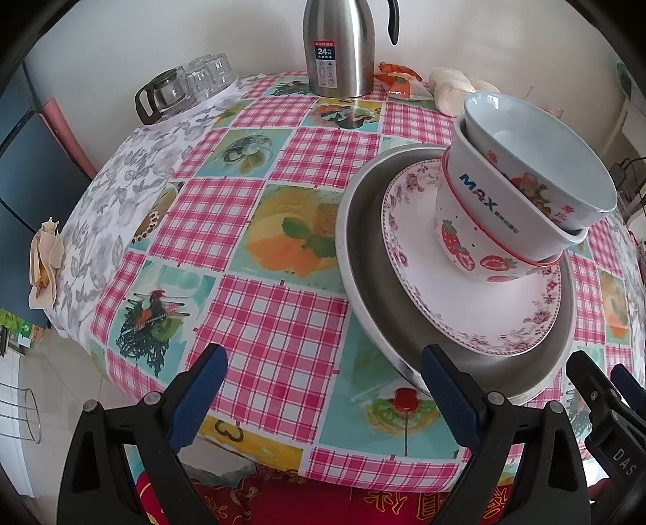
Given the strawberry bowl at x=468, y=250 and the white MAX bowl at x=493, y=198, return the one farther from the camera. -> It would be the strawberry bowl.
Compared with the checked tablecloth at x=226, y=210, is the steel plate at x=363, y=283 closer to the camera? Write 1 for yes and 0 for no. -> 1
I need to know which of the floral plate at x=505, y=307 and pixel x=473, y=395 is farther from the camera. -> I'd go with the floral plate at x=505, y=307.
